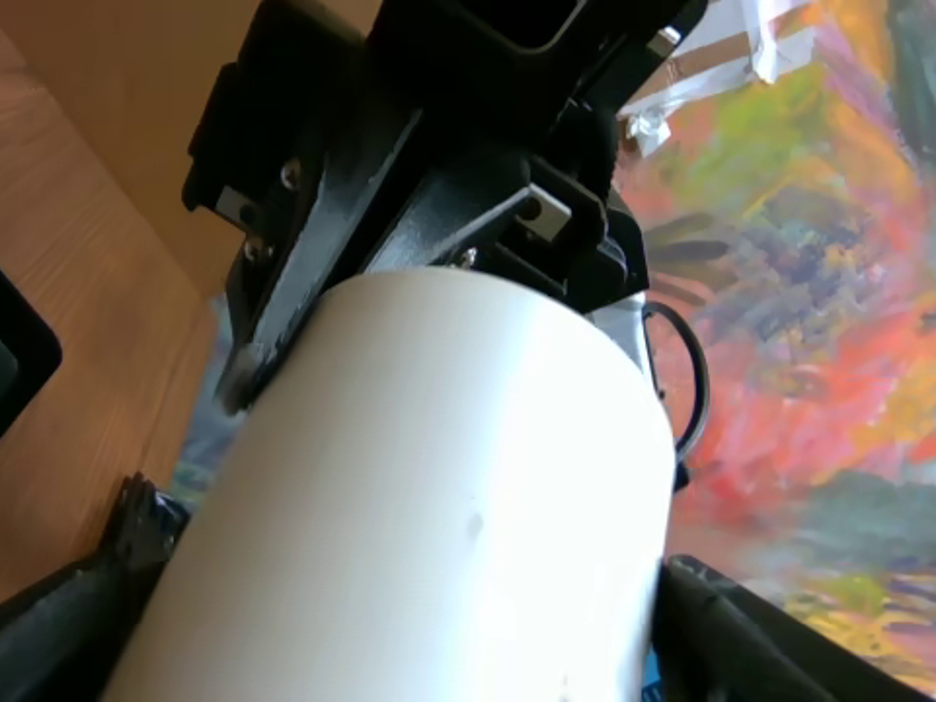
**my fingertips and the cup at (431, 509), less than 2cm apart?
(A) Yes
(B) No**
B

